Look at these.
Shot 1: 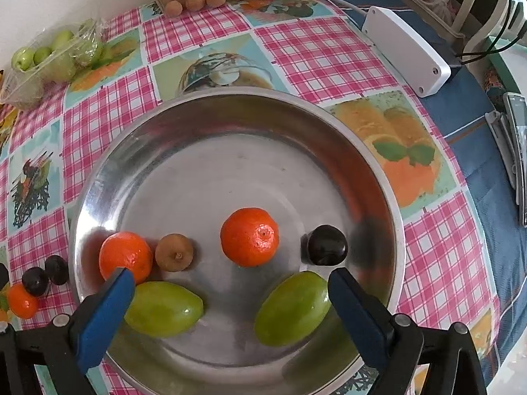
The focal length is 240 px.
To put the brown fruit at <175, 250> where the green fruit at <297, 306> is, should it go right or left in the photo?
Right
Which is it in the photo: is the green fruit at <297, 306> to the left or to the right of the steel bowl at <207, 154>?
Right
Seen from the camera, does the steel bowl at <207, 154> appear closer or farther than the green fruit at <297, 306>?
Farther
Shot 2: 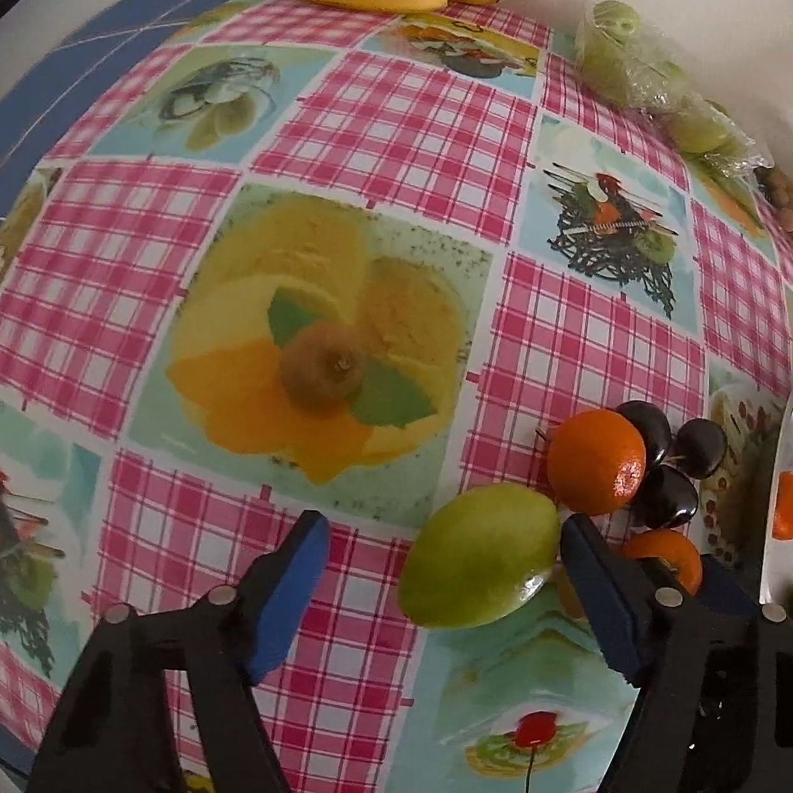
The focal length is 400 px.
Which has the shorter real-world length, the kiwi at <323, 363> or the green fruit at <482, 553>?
The kiwi
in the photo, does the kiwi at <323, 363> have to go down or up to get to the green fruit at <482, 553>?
Down
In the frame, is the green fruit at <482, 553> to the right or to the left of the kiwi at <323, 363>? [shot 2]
Right
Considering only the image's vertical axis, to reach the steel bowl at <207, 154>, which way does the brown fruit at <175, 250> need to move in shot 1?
Up
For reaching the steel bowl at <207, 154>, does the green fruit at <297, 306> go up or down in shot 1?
Up
